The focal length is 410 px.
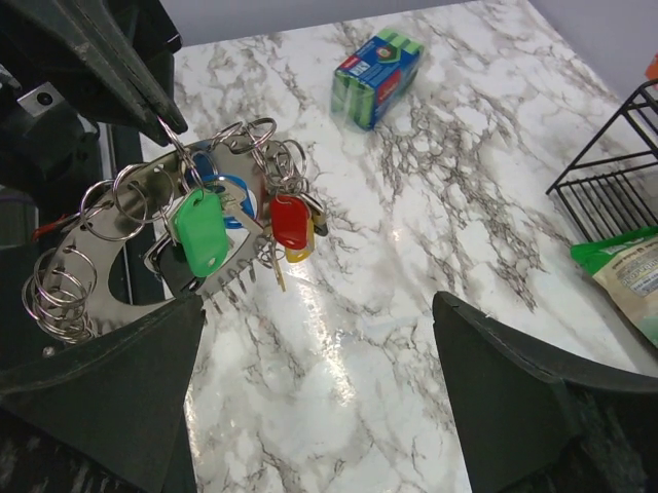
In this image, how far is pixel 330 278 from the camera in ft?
1.473

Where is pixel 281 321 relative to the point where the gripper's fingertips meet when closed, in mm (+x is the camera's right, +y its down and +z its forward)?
(-47, 57, 274)

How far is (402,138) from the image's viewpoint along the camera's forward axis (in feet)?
1.824

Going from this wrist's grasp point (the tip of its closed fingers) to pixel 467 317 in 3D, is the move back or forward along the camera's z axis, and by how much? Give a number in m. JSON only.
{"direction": "back", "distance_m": 0.035}

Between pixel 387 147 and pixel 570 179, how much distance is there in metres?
0.249

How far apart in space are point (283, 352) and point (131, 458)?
31.8cm

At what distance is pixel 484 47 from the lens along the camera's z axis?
2.177 ft

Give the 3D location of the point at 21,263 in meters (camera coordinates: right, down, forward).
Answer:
(-0.339, 0.016, 0.435)

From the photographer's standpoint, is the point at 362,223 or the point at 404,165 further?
the point at 404,165

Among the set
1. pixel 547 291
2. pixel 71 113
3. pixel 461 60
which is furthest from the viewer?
pixel 461 60

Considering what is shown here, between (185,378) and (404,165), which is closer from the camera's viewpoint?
(185,378)

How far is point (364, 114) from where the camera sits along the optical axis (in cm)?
52.9

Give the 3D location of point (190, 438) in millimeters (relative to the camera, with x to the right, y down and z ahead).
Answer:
(-129, 173, 366)

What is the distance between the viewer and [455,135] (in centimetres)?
56.4

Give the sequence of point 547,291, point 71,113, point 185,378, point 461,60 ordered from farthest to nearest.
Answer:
1. point 461,60
2. point 547,291
3. point 71,113
4. point 185,378

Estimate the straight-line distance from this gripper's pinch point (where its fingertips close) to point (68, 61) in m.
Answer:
0.138

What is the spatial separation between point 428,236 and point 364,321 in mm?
134

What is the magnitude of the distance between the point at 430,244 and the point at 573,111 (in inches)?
13.50

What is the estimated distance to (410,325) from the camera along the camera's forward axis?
0.428 m

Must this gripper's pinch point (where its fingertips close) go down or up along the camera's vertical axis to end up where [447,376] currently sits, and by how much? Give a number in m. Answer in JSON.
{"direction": "down", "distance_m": 0.022}

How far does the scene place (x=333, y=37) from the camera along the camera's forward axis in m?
0.655

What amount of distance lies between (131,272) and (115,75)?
0.351m

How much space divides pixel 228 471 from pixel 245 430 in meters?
0.036

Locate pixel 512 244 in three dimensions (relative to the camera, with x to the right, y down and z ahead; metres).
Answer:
(0.217, -0.005, 0.483)

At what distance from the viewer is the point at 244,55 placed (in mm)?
621

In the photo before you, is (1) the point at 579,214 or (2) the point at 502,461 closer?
(2) the point at 502,461

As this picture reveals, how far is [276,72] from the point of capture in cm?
60.7
